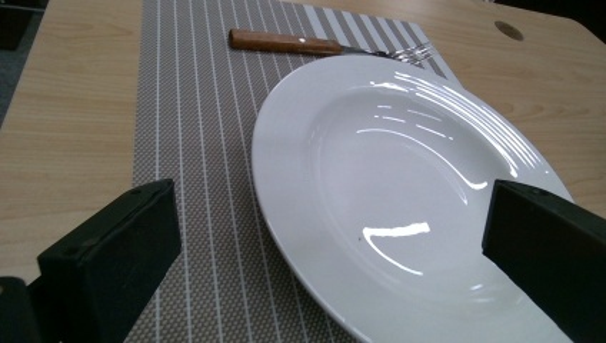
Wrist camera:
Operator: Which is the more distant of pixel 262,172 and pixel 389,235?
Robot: Pixel 389,235.
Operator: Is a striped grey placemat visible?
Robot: Yes.
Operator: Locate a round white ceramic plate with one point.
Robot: 400,187
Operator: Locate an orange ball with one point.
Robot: Not in frame.
